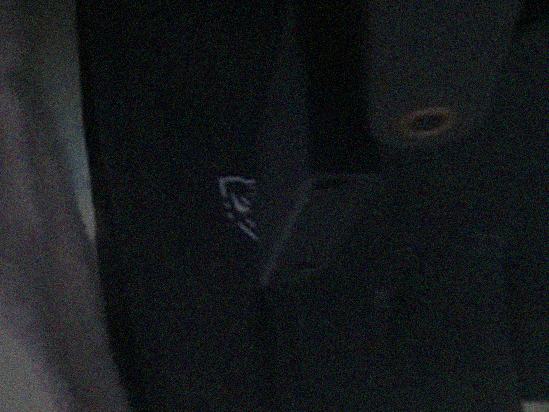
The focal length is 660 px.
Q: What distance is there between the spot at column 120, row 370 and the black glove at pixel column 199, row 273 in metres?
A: The 3D distance between the spot at column 120, row 370 and the black glove at pixel column 199, row 273 comes to 0.033 metres.
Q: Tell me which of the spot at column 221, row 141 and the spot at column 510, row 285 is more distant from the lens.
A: Between the spot at column 221, row 141 and the spot at column 510, row 285, the object deeper in the scene is the spot at column 510, row 285.
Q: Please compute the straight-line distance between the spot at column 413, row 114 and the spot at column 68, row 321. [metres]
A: The direct distance between the spot at column 413, row 114 and the spot at column 68, row 321 works out to 0.084 metres.
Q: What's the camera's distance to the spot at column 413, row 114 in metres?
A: The estimated depth of the spot at column 413, row 114 from the camera is 0.074 metres.
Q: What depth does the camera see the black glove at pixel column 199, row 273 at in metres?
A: The scene depth at the black glove at pixel column 199, row 273 is 0.128 metres.
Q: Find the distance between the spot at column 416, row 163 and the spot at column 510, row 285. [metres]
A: Measured in 3D, the distance from the spot at column 416, row 163 to the spot at column 510, row 285 is 0.035 metres.
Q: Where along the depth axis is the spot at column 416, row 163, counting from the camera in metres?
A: In this image, the depth of the spot at column 416, row 163 is roughly 0.134 metres.
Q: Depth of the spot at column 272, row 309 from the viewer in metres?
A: The spot at column 272, row 309 sits 0.132 metres from the camera.
